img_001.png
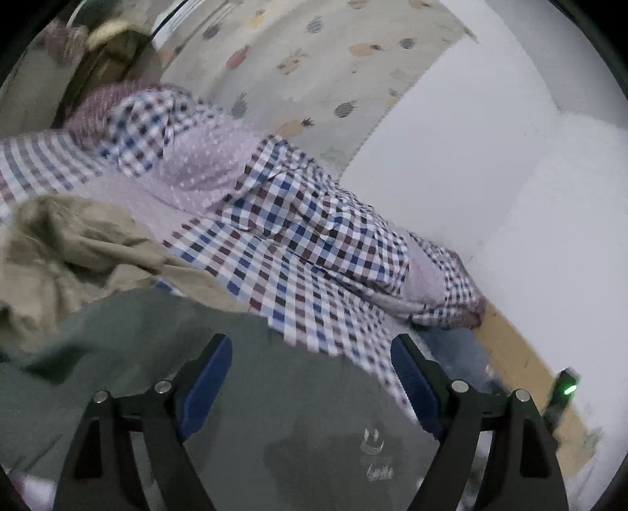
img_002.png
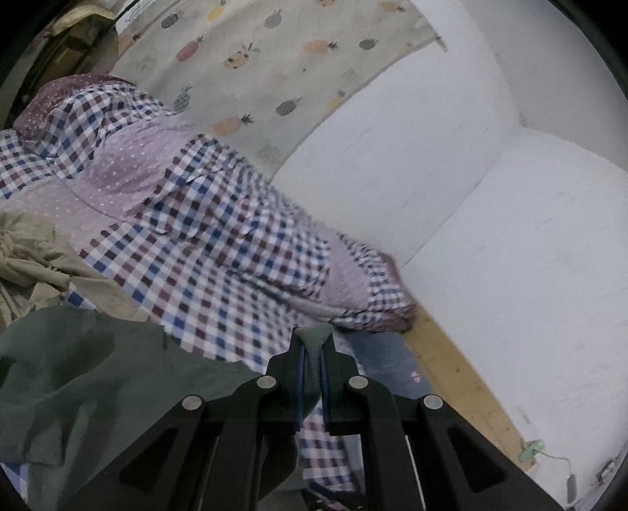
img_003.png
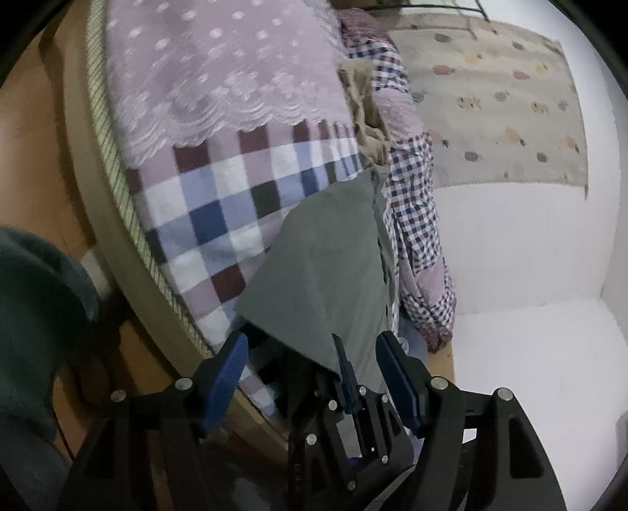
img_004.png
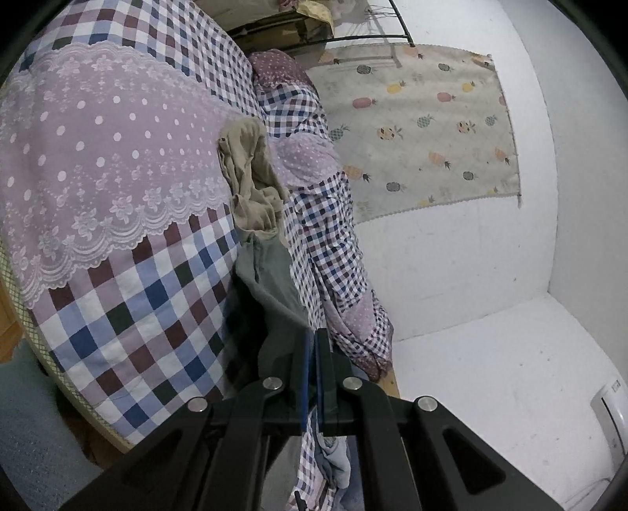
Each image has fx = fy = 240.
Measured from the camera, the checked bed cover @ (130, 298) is 18 centimeters away.
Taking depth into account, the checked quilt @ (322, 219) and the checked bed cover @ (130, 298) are 92 centimeters apart.
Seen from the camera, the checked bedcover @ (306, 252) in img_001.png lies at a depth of 72 centimeters.
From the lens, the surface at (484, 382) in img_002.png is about 83 centimeters away.
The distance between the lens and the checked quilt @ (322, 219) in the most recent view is 104 centimeters.
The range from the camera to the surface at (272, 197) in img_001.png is 62 centimeters.
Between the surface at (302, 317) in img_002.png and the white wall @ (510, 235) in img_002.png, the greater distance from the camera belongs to the white wall @ (510, 235) in img_002.png.
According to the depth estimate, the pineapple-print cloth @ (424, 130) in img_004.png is 125 centimeters from the camera.
